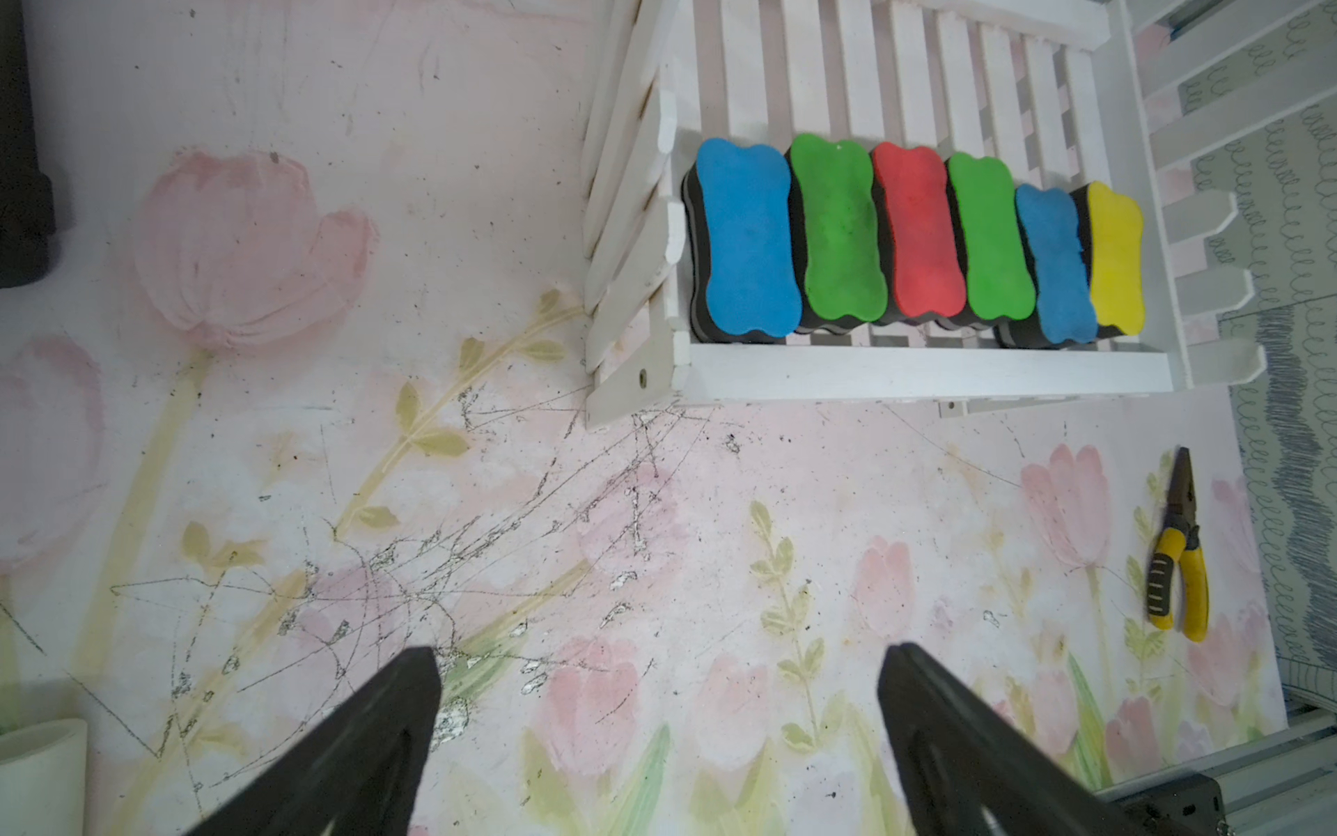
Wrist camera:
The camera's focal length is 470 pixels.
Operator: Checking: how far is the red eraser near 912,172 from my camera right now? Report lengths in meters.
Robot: 0.198 meters or so.
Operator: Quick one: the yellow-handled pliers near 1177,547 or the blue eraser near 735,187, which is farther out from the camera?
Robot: Probably the yellow-handled pliers.
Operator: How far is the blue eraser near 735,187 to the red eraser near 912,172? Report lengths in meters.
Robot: I'd say 0.084 meters.
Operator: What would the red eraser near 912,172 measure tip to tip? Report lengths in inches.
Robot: close to 2.7 inches
